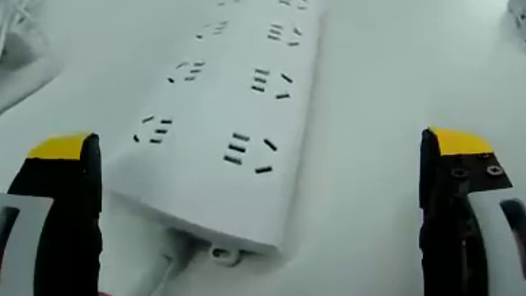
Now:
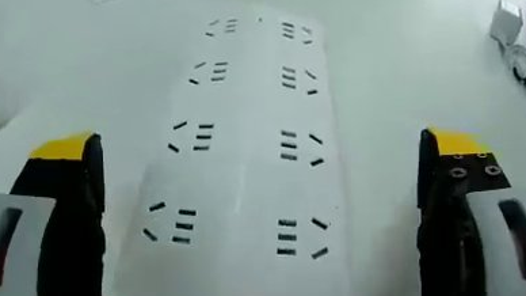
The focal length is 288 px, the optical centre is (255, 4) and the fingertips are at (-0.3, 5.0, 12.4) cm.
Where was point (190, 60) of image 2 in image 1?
[200, 23]
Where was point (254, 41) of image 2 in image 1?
[253, 6]
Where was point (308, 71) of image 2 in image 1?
[296, 29]
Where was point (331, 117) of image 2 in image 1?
[311, 66]
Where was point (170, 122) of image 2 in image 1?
[173, 65]
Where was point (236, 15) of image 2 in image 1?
out of view
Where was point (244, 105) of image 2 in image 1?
[232, 51]
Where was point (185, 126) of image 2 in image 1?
[183, 66]
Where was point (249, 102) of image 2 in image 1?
[236, 48]
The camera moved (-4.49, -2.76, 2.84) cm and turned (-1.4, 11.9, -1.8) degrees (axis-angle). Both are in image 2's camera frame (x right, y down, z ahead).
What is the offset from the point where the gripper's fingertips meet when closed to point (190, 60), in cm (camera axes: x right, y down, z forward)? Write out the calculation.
Match in image 1: (200, 23)
Lens distortion: small
Without the rotation = (200, 23) rotated by (1.4, -11.9, 1.8) degrees = (134, 14)
Disparity in x = 134 - 190 = -56 px
Pixels from centre = 134 - 255 = -121 px
Depth = (focal length × move right - pixels from centre × move ahead) / disparity = (288 × (-4.49) - (-121) × 2.84) / (-56) = (-1293.12 - (-343.64)) / (-56) = -949.48 / (-56) = 17.0 cm
Right of the camera = (x - centre x) × depth / focal length = (190 - 255) × 17.0 / 288 = -3.8 cm
Down from the camera = (y - centre y) × depth / focal length = (60 - 4) × 17.0 / 288 = 3.3 cm
Offset = (right, down, depth) - fingertips = (-3.8, 3.3, 17.0) - (-0.3, 5.0, 12.4) = (-3.5, -1.7, 4.6) cm
Would the fingertips close on that exact spot? no
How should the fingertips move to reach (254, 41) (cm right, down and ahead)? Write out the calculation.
Match in image 1: (253, 6)
Lens distortion: small
Without the rotation = (253, 6) rotated by (1.4, -11.9, 1.8) degrees = (192, -2)
Disparity in x = 192 - 254 = -62 px
Pixels from centre = 192 - 255 = -63 px
Depth = (focal length × move right - pixels from centre × move ahead) / disparity = (288 × (-4.49) - (-63) × 2.84) / (-62) = (-1293.12 - (-178.92)) / (-62) = -1114.2 / (-62) = 18.0 cm
Right of the camera = (x - centre x) × depth / focal length = (254 - 255) × 18.0 / 288 = -0.1 cm
Down from the camera = (y - centre y) × depth / focal length = (41 - 4) × 18.0 / 288 = 2.3 cm
Offset = (right, down, depth) - fingertips = (-0.1, 2.3, 18.0) - (-0.3, 5.0, 12.4) = (0.2, -2.7, 5.6) cm
Would the fingertips close on that exact spot? no
